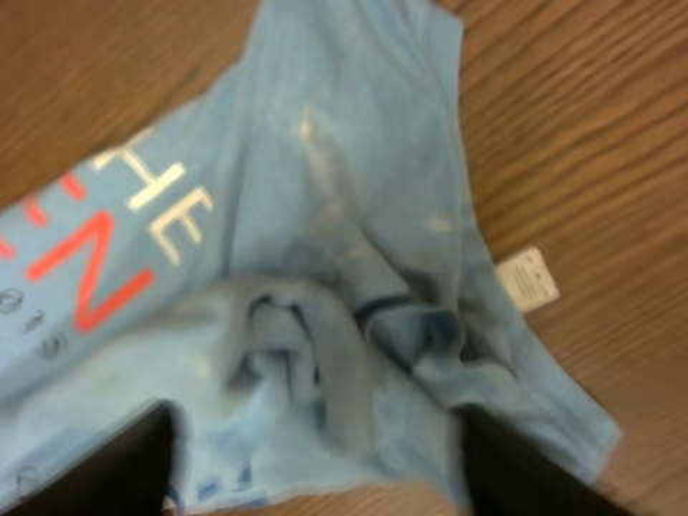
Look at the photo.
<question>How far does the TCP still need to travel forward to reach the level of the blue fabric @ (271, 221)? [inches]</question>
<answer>5.4</answer>
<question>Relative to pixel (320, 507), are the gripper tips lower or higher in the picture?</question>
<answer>higher</answer>
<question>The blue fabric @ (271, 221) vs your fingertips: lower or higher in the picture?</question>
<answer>higher</answer>
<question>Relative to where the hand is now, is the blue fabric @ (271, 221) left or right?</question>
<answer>left</answer>
